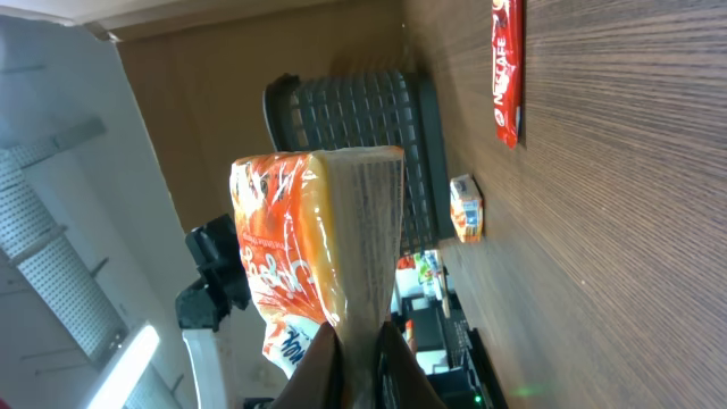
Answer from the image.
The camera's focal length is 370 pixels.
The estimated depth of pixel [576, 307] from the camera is 0.242 metres.
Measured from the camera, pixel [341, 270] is 0.082 metres away.
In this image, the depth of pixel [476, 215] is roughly 0.441 metres.
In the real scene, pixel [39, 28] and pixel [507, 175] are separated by 2.624 metres, point to point.
